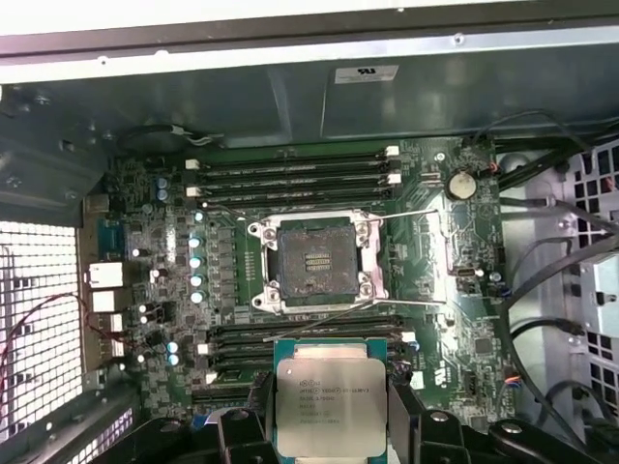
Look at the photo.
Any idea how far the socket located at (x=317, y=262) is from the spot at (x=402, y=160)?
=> Approximately 10.3 cm.
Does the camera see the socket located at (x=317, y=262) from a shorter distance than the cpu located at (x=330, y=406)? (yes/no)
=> no
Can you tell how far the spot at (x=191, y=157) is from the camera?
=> Close to 29.8 cm.
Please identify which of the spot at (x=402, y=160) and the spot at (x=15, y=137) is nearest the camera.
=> The spot at (x=15, y=137) is nearer the lens.
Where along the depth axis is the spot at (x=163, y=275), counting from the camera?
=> 29.2 cm.
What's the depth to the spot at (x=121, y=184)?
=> Roughly 29.9 cm.
